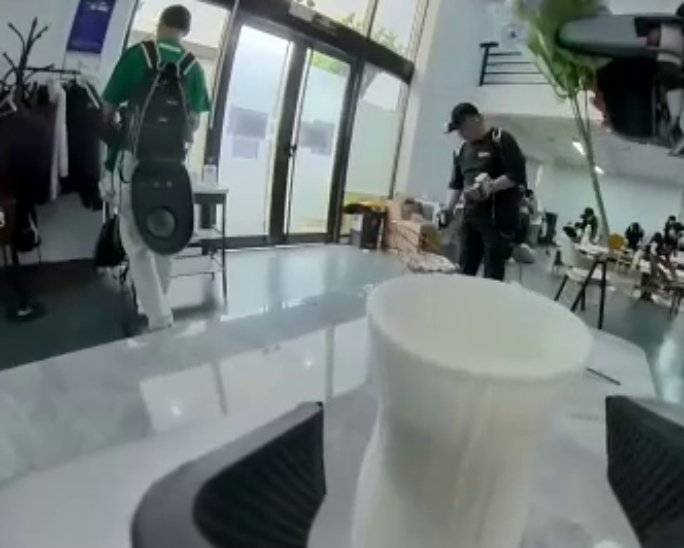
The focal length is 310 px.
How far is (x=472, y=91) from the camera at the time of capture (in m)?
4.31

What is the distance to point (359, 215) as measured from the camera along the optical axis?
402.8cm

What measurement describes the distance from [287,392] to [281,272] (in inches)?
105.72

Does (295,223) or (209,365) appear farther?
(295,223)

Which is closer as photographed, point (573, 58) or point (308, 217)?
point (573, 58)

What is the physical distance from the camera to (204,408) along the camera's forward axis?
375 mm

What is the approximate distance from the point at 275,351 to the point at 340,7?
4122mm

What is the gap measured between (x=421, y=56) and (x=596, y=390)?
4.74 m

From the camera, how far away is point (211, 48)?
2714 mm

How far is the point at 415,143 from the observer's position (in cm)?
406.7

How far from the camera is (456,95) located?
163.98 inches

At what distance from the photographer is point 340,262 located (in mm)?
3495

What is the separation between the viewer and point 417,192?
4356 mm

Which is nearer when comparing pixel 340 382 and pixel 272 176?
pixel 340 382

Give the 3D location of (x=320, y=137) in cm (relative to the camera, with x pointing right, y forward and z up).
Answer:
(-32.5, 365.4, 160.4)

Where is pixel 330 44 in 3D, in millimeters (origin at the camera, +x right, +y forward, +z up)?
(-314, 3195, 2591)

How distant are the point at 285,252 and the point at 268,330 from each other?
3157mm

